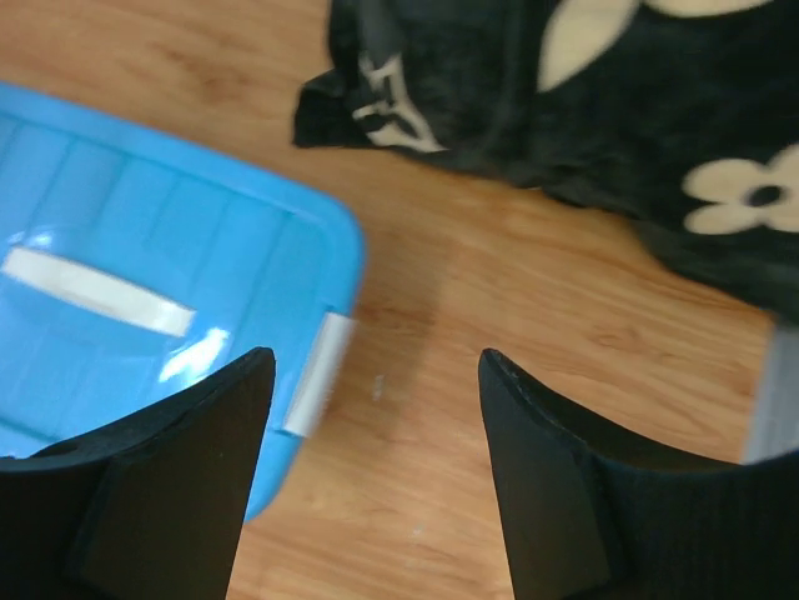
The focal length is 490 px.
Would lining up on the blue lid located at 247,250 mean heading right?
No
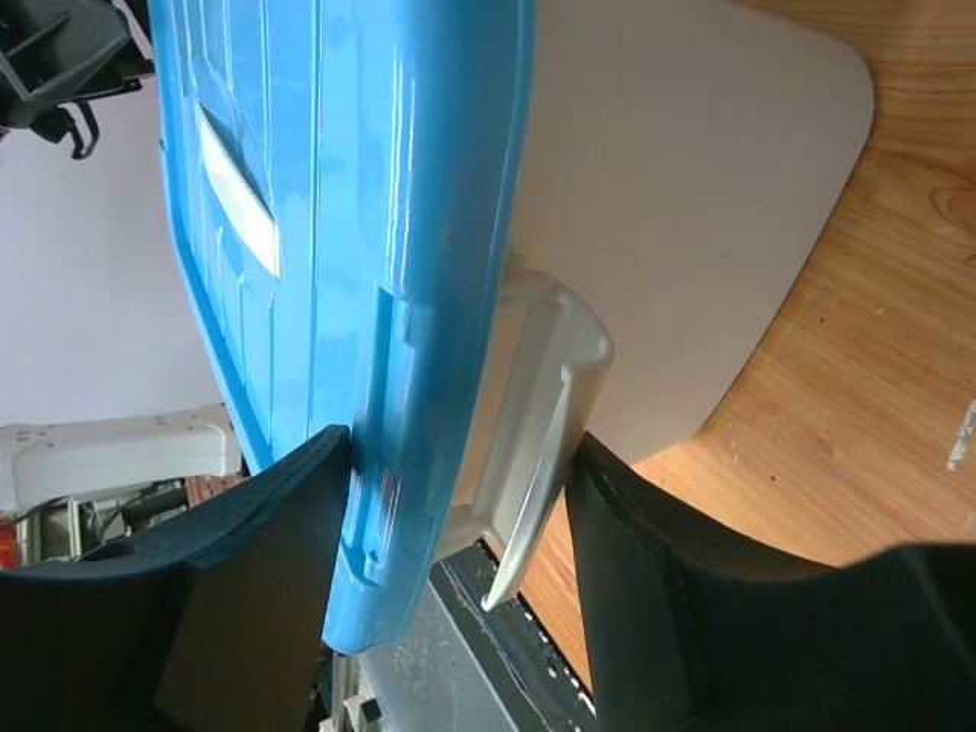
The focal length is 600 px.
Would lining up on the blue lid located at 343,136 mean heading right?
No
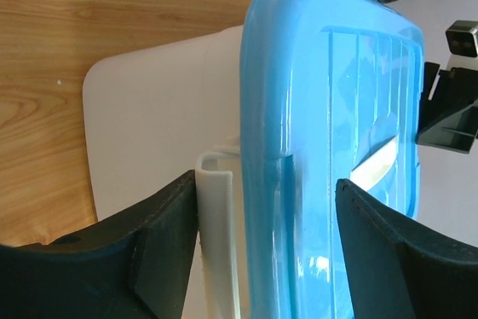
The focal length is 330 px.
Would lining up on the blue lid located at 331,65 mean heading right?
Yes
